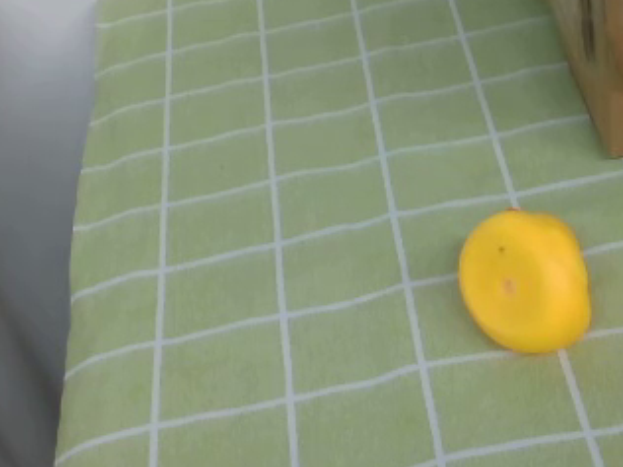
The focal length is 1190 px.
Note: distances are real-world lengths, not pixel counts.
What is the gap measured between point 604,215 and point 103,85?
0.287 metres

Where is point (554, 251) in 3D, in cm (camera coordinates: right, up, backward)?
(8.6, -0.6, -41.6)

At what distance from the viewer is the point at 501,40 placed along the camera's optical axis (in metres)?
0.578

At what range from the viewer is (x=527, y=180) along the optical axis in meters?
0.493

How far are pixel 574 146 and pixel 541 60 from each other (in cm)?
7.2

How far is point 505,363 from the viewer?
423 mm

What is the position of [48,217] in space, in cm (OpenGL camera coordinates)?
(-17.3, 1.1, -79.6)

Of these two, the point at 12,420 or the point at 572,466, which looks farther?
the point at 12,420

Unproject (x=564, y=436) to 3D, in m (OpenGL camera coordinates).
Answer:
(0.084, -0.067, -0.394)

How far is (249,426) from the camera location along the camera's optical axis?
1.416 feet

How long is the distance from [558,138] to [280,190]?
0.124 metres

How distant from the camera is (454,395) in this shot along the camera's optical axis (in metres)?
0.418

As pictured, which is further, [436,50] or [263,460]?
[436,50]

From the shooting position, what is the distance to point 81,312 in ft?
1.639

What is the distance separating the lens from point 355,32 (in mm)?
614

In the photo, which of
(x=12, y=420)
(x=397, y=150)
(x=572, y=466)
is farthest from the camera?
(x=12, y=420)

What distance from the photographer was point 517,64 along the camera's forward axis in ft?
1.833

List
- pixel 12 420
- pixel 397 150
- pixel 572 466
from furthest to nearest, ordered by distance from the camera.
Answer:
pixel 12 420, pixel 397 150, pixel 572 466

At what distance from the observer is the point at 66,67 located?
72.4 centimetres

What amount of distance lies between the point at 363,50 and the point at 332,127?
64 millimetres

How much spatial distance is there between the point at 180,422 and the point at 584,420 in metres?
0.146

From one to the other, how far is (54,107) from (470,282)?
0.386 meters

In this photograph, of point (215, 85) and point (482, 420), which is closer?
point (482, 420)
